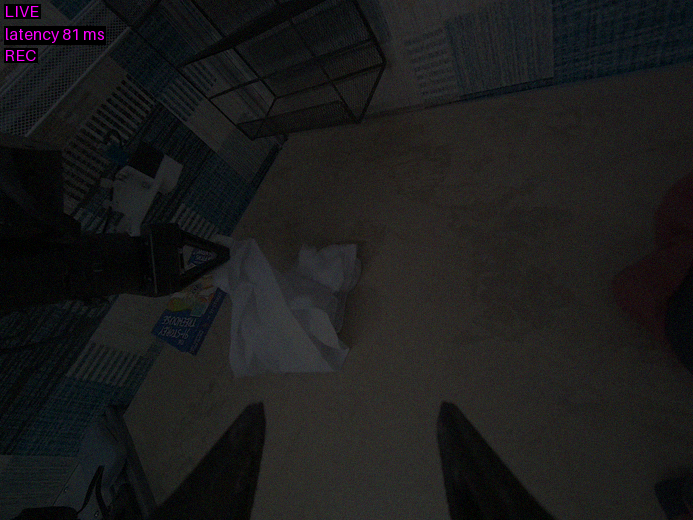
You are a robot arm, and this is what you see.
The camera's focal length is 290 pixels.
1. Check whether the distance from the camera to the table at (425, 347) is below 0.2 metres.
no
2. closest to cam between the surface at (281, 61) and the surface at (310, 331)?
surface at (310, 331)
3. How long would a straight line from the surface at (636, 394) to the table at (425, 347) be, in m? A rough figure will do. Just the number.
0.17
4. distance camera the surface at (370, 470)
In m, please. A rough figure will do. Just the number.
0.30
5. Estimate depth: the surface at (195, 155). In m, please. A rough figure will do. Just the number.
0.69
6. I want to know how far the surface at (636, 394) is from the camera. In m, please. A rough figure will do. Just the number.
0.22
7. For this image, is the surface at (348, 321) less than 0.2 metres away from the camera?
no
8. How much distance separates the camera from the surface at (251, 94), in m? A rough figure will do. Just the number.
0.73
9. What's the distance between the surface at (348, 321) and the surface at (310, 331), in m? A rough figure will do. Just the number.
0.06
